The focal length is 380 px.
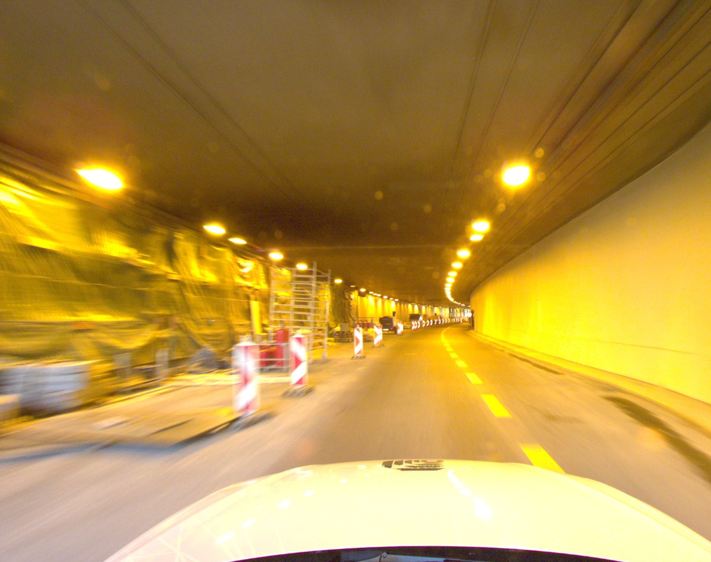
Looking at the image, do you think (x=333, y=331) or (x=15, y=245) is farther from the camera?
(x=333, y=331)

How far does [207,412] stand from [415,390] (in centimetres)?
388

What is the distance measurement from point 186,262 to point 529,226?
10.7 m

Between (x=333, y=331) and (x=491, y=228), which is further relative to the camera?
(x=333, y=331)

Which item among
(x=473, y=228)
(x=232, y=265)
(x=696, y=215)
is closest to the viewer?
(x=696, y=215)

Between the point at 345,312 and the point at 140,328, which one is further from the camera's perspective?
the point at 345,312

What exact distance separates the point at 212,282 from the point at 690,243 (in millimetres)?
13014

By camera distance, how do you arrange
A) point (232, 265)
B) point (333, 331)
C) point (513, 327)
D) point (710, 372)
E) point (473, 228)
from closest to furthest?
point (710, 372) < point (473, 228) < point (232, 265) < point (513, 327) < point (333, 331)

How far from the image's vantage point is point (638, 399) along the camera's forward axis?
604cm

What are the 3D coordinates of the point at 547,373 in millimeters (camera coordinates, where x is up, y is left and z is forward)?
(-2425, -5191, 9354)

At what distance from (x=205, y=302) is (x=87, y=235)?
4.65 metres

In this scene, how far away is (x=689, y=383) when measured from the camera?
563 centimetres

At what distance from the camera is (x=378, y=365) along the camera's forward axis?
1188cm

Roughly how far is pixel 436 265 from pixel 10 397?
1811cm

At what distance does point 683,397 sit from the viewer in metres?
5.54

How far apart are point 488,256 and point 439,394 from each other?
12147 millimetres

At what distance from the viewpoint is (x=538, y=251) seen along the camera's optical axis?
46.5 ft

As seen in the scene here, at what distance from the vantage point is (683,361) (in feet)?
19.2

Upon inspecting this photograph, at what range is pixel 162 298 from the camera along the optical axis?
11116 mm

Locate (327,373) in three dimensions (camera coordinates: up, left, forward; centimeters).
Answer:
(-257, 73, 1058)

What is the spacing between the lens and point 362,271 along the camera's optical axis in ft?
78.8

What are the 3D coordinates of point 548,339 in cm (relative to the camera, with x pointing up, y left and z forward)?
(-211, -722, 1308)

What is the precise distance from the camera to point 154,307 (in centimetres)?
1074
